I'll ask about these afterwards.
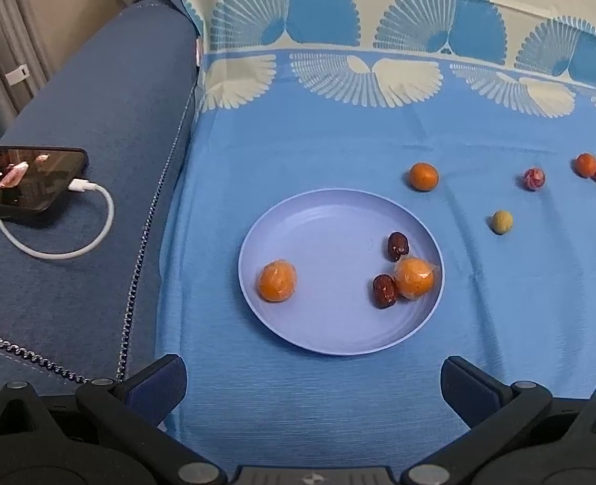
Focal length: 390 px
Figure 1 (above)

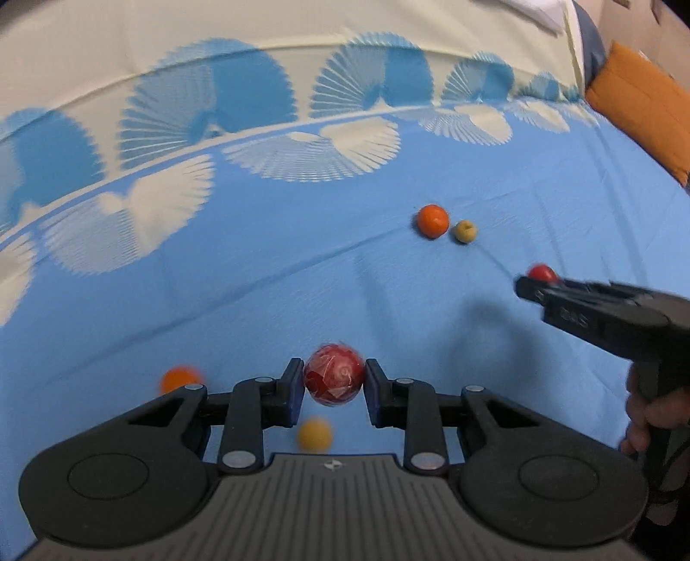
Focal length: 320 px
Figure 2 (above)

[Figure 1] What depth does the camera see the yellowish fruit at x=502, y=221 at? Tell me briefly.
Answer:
Around 41 cm.
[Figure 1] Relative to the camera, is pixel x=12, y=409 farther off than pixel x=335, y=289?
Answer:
no
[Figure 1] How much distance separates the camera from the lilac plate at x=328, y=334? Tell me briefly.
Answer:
Its depth is about 35 cm.
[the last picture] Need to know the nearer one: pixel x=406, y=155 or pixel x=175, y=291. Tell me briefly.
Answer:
Pixel x=175, y=291 is the nearer one.
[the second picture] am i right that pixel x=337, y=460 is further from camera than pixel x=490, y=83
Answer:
no
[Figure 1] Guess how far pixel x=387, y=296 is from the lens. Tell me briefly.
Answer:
It's 36 cm away.
